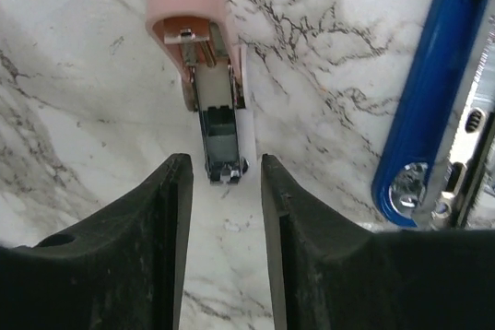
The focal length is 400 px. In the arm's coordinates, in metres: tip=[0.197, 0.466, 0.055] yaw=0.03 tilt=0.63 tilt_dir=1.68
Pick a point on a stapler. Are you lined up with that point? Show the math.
Stapler: at (211, 93)
Where the gripper would land if lowered straight down: (229, 145)
Offset right in the picture ≈ -0.006 m
Offset up in the picture ≈ 0.022 m
Picture right, in the arm's axes = (cos(yaw), sin(yaw)) = (cos(0.03), sin(0.03)) = (1.000, 0.030)
Picture up, in the arm's axes = (-sin(yaw), cos(yaw)) = (-0.030, 1.000)
Move = offset right × picture right + offset up × picture up = -0.006 × (1.000, 0.030) + 0.022 × (-0.030, 1.000) = (-0.007, 0.022) m
Goal = tip + move = (0.197, 0.466) + (-0.007, 0.022) = (0.190, 0.488) m
Distance to move = √((-0.007)² + 0.022²) = 0.023 m
Lined up (within 0.02 m)? 0.023 ≥ 0.02, so no
